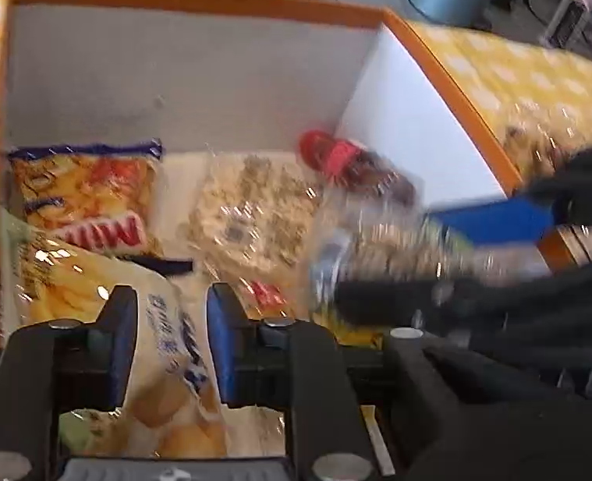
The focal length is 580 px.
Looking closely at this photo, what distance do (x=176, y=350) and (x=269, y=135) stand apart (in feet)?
0.597

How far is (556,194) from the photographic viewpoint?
186mm

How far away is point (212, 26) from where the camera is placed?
0.905 ft

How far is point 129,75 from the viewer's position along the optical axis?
28.0 cm

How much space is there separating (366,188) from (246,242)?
0.070m

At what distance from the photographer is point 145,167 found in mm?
281

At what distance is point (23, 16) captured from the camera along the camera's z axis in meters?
0.231

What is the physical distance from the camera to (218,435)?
0.227 m

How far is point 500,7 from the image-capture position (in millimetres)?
1840

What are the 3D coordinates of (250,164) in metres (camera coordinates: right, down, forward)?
(-0.025, -0.042, 0.318)

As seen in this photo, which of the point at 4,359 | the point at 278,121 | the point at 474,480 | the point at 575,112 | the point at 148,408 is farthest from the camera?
the point at 575,112

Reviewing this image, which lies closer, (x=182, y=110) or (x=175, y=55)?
(x=175, y=55)

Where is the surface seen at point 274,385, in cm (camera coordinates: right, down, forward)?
(-0.3, 2.6, 10.4)

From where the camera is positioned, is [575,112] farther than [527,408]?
Yes

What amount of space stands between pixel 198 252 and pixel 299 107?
114 mm

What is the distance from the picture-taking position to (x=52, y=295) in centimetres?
18.1

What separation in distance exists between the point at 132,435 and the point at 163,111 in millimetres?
182

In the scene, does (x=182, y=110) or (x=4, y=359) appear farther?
(x=182, y=110)

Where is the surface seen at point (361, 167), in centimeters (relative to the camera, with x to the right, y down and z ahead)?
(3.6, -3.8, 31.2)

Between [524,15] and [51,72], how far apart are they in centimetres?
202.7

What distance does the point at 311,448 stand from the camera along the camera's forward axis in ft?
0.224

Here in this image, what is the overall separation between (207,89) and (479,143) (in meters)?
0.146

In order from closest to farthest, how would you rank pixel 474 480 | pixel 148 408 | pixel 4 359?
1. pixel 474 480
2. pixel 4 359
3. pixel 148 408
